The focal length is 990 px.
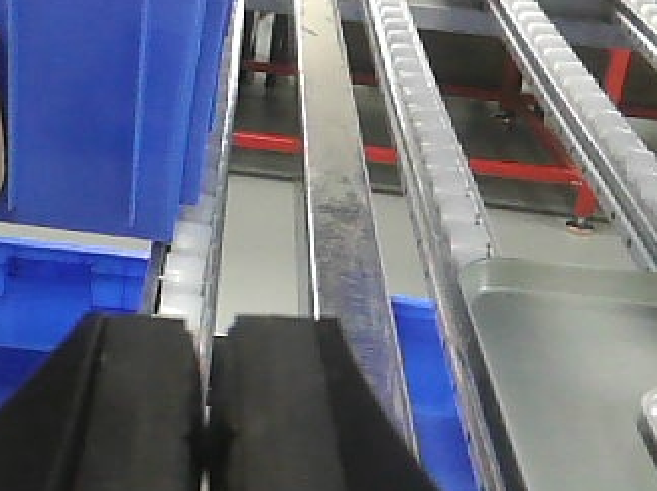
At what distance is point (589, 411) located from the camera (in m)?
0.474

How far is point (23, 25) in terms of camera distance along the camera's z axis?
47.1 centimetres

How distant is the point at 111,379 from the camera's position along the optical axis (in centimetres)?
10.3

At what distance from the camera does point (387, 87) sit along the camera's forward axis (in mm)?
865

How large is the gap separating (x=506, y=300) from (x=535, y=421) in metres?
0.086

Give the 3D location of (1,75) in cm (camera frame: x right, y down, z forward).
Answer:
(-16.6, -8.6, 48.6)

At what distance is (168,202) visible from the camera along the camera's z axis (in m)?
0.524

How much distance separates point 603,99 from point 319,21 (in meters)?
0.268

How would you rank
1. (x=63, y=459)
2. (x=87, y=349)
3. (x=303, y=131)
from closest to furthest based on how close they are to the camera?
(x=63, y=459)
(x=87, y=349)
(x=303, y=131)

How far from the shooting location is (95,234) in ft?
1.758

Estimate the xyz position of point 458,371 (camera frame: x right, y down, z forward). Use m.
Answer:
(0.063, 0.061, 0.512)

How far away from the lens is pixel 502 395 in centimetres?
47.2

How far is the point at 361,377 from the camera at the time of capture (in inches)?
4.25

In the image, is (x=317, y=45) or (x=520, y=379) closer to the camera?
(x=520, y=379)

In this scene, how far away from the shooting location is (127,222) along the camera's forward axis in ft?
1.738

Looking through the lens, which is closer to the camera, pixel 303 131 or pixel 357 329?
pixel 357 329

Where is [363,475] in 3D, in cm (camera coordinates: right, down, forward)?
(0.3, 2.0, 9.1)

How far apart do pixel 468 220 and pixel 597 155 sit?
0.185m

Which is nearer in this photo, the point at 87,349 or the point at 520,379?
the point at 87,349

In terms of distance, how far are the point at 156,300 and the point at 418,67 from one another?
0.426 meters

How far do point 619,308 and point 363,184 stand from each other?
6.54 inches

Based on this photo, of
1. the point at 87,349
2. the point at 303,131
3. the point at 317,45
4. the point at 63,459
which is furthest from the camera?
the point at 317,45
